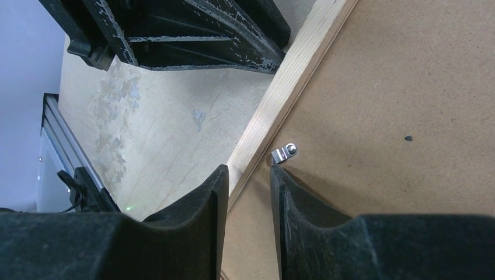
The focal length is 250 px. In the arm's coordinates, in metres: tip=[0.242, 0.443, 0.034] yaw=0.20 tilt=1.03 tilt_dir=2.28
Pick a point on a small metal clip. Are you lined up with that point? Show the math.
Small metal clip: at (284, 153)
Where the gripper would land, going straight down: (263, 167)
Offset right in the picture ≈ 0.014 m
Offset up in the picture ≈ 0.010 m
Picture right, in the arm's axes = (cos(yaw), sin(yaw)) = (cos(0.20), sin(0.20)) = (0.980, 0.199)
Picture up, in the arm's axes = (-sin(yaw), cos(yaw)) = (-0.199, 0.980)
Move = offset right · picture right + offset up · picture up = 0.014 · (0.980, 0.199) + 0.010 · (-0.199, 0.980) = (0.012, 0.013) m
Target = tip + move = (0.242, 0.443) + (0.012, 0.013) = (0.254, 0.456) m
Distance to move = √(0.012² + 0.013²) = 0.018 m
Lined up (within 0.02 m)? 0.018 < 0.02, so yes
